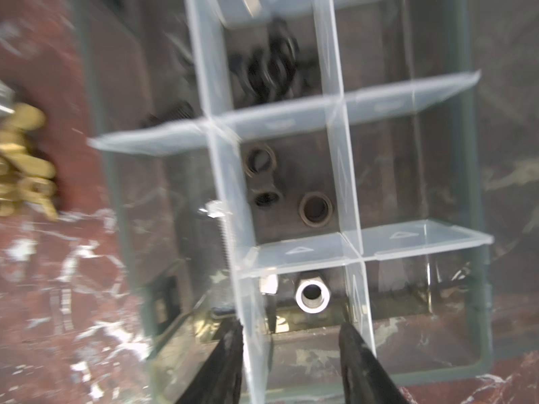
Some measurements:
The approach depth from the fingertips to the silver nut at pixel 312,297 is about 6.1 cm.
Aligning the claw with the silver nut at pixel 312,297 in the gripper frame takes 1.9 cm to the right and 4.7 cm down.
